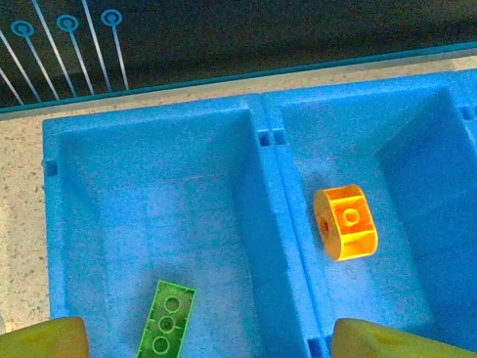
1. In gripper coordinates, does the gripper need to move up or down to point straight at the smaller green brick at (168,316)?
Move the gripper down.
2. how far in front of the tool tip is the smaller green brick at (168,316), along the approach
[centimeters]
That'd be 15.9 cm.
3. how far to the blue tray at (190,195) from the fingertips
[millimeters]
The blue tray at (190,195) is 262 mm away.
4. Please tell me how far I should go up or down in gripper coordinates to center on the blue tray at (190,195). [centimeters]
It's 8.4 cm down in the gripper's frame.
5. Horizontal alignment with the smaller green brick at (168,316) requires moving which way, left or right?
Left!
